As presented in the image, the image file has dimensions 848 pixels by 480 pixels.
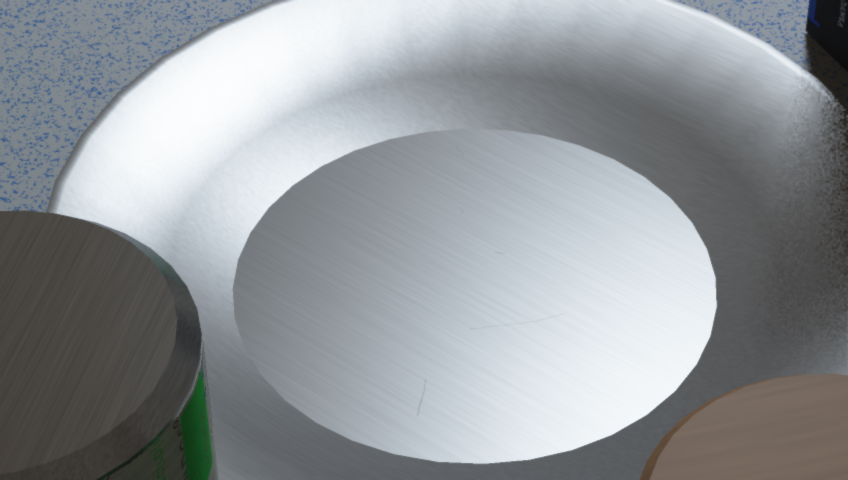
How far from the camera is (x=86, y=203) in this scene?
55.1cm

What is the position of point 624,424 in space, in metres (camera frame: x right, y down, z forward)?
(0.046, 0.043, 0.518)

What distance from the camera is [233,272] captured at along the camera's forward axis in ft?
1.83

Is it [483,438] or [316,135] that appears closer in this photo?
[483,438]

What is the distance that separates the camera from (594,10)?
60.8cm

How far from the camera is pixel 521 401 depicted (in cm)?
52.4

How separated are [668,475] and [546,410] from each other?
0.473 feet

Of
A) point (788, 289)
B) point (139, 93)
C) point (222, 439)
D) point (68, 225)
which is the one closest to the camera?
point (68, 225)

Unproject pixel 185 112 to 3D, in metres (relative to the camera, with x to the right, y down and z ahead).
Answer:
(-0.062, -0.033, 0.582)

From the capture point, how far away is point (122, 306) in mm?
397

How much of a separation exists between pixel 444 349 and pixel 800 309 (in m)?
0.09

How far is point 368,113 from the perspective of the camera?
1.962 ft

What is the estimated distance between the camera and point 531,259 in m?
0.56

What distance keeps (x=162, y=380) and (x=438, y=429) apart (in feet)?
0.47

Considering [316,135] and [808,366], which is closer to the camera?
[808,366]

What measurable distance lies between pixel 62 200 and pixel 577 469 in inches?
5.67

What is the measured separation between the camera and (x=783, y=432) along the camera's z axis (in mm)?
385

